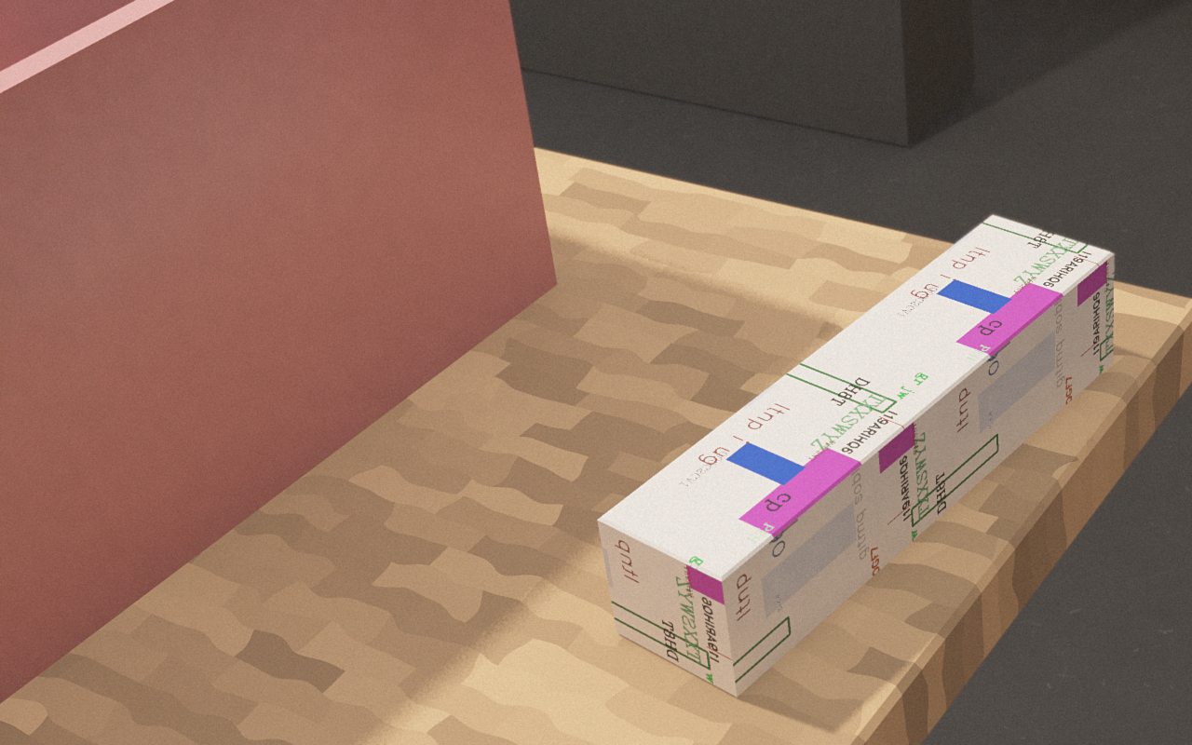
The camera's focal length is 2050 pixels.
The camera sees the box located at 856,452 at a depth of 0.572m.
Ranking pixel 626,511 and pixel 1044,612 by depth, the farther comes out as pixel 1044,612.
The distance of the box located at 856,452 from pixel 1044,612 is about 1.043m.
The estimated depth of pixel 336,423 from the camera is 0.677m.
In camera coordinates, pixel 1015,420 has a depth of 0.625m.
Measured from the camera, pixel 115,490 is 0.611m away.
The camera sees pixel 1011,182 at a depth of 2.096m.
Straight-line distance, pixel 626,511 to pixel 336,423: 0.149m.
